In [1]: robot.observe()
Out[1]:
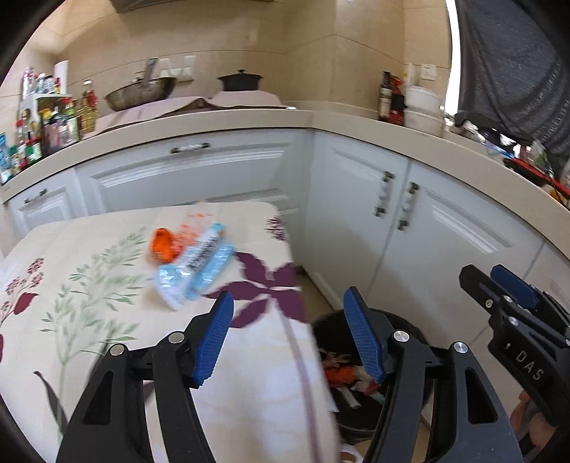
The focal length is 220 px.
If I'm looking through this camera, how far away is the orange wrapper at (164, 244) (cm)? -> 24.1 cm from the camera.
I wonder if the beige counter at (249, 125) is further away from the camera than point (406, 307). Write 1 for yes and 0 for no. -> 1
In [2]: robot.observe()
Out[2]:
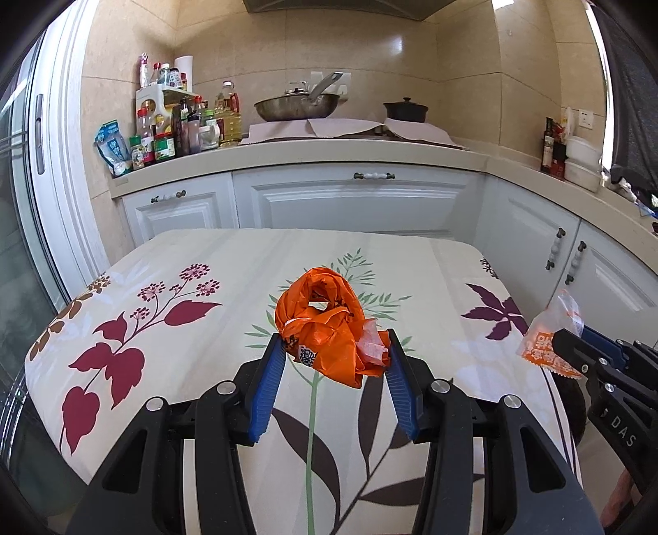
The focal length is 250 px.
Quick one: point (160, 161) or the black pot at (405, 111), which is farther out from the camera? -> It would be the black pot at (405, 111).
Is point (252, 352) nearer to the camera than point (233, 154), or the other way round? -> Point (252, 352) is nearer.
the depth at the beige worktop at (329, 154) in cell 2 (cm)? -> It's about 60.2 cm away.
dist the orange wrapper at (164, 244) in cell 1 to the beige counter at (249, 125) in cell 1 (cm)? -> Straight line: 48.5 cm.
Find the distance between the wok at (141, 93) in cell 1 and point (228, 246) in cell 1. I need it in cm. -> About 71.5 cm apart.
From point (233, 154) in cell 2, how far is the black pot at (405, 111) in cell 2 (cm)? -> The distance is about 66.0 cm.
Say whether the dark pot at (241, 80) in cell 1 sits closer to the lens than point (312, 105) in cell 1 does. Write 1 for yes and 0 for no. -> 1
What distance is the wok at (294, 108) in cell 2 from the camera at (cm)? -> About 68.8 cm from the camera.
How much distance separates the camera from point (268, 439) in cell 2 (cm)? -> Looks like 16.4 cm.
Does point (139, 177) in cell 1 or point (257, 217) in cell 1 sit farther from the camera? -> I'd go with point (139, 177) in cell 1.
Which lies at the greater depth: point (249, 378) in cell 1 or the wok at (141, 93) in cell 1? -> I think the wok at (141, 93) in cell 1.
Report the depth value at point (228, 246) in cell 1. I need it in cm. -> Its depth is about 26.6 cm.
